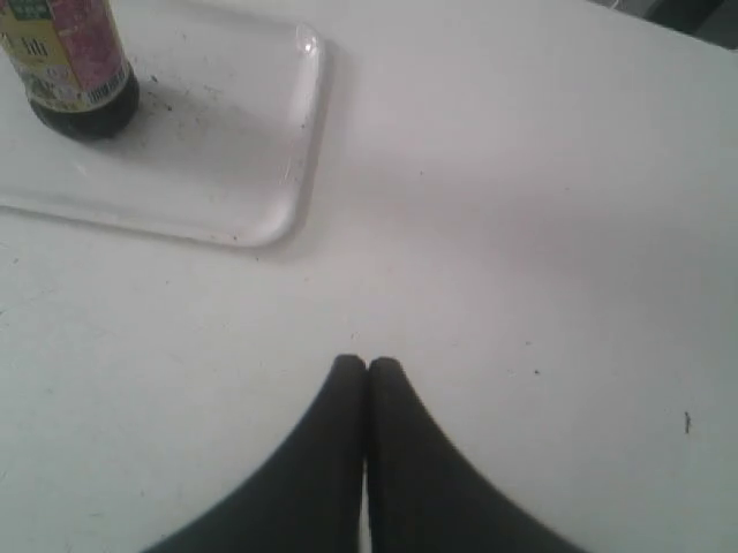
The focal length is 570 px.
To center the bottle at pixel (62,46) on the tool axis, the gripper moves 0.16 meters left and 0.07 meters up.
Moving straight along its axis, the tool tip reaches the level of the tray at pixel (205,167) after 0.28 meters.
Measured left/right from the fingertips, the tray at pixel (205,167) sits 0.11 meters left.
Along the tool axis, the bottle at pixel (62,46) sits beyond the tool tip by 0.22 meters.
